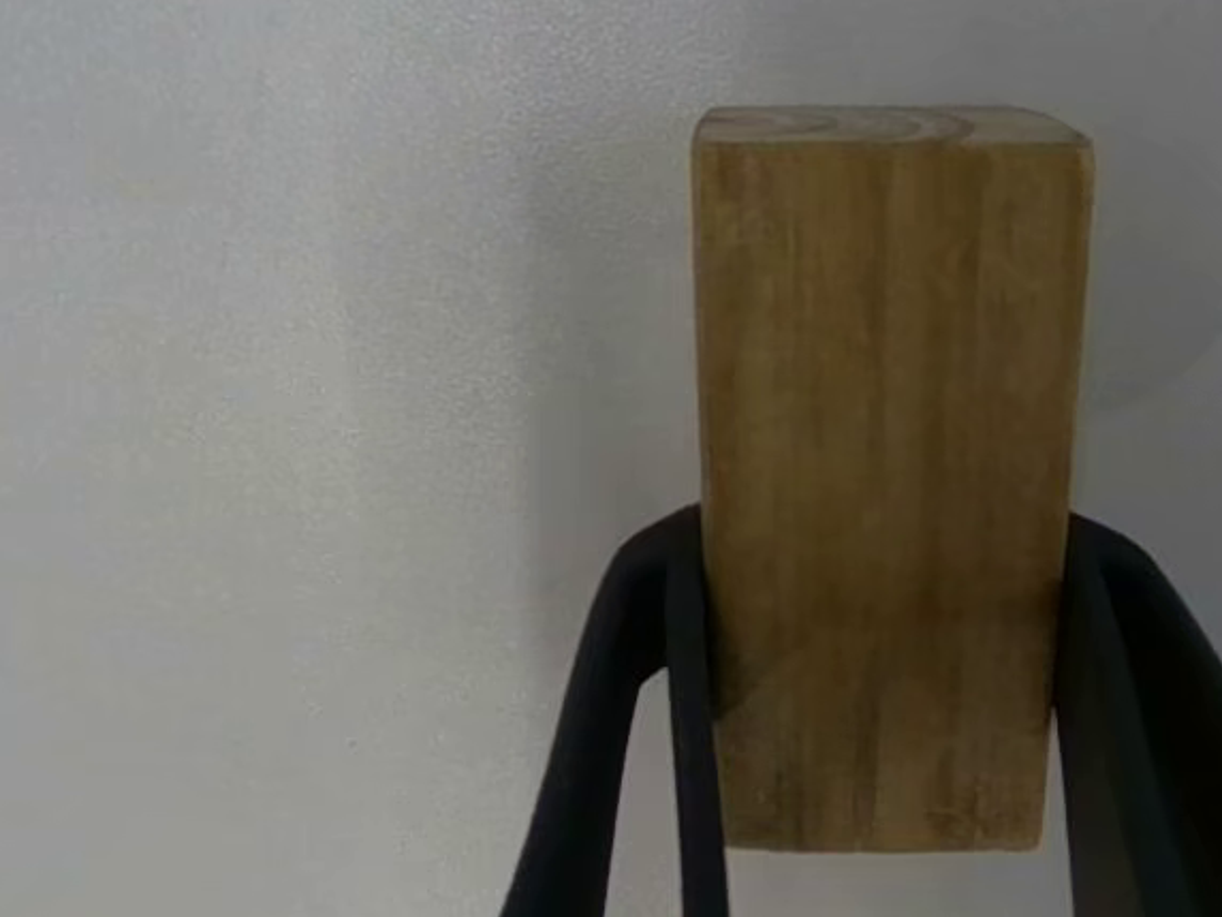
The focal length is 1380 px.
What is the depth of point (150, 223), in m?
0.120
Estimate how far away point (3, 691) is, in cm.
14.0
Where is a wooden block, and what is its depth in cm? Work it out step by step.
Position in the image: (887, 216)
Endpoints: (703, 478), (1069, 478)
Size in the image = 1069 - 703 = 366 px
True size ≈ 2.7 cm
Distance from the camera = focal length × true size / size in the image = 1380 × 2.7 / 366 = 10.2 cm
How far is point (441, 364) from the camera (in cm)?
12.6
